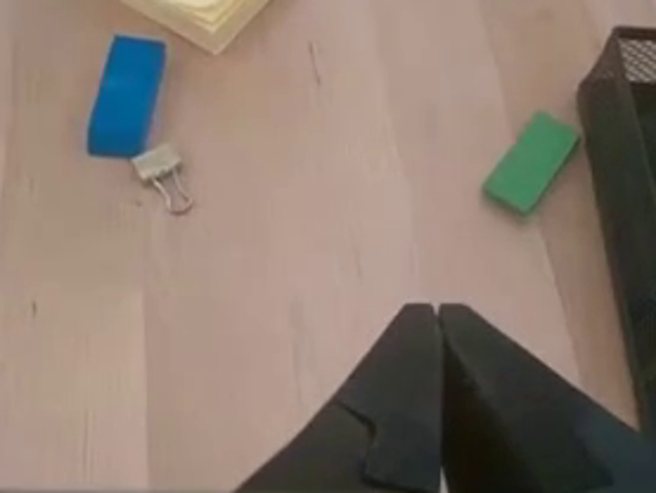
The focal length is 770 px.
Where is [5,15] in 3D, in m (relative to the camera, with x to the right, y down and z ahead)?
(-0.124, -0.089, 0.301)

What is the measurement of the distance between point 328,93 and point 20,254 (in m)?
0.125

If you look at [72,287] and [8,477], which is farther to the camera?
[72,287]

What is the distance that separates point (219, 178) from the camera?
277 millimetres

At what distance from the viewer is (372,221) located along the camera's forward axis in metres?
0.274

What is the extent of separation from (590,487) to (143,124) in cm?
24.1

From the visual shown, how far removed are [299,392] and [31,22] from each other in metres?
0.177

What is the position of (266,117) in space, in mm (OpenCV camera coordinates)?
(-23, -49, 290)

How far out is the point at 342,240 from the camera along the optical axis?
0.885 feet

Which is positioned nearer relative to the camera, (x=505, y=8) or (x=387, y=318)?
(x=387, y=318)

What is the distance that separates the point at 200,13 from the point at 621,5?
184 mm

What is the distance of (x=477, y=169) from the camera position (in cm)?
28.8

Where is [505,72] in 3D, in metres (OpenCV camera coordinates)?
(0.073, -0.071, 0.311)

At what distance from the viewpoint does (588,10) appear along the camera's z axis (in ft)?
1.085

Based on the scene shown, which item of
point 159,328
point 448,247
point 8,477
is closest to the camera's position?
point 8,477

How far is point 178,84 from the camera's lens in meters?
0.294

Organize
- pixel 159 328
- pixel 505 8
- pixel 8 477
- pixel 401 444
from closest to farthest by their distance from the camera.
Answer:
pixel 401 444 → pixel 8 477 → pixel 159 328 → pixel 505 8

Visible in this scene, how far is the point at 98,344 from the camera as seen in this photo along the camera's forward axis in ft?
0.806

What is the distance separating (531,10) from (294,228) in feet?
0.490

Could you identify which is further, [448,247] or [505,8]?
[505,8]

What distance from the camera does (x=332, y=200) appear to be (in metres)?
0.277

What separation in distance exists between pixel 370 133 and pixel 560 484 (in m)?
0.238

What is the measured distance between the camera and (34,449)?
230 mm
